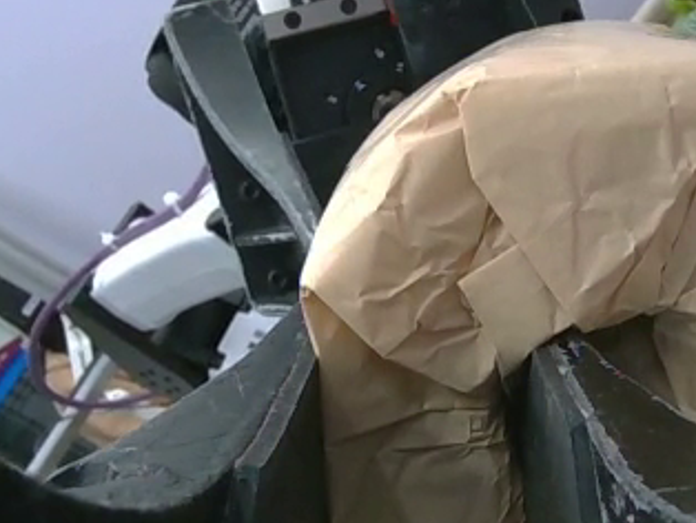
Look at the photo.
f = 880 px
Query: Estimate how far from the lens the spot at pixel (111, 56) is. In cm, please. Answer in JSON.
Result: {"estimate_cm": 82.5}
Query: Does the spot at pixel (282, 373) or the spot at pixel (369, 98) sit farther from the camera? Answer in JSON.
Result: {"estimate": "spot at pixel (369, 98)"}
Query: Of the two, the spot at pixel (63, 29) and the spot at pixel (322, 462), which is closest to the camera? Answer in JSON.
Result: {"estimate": "spot at pixel (322, 462)"}
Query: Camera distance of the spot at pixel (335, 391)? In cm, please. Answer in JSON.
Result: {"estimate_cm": 12.2}
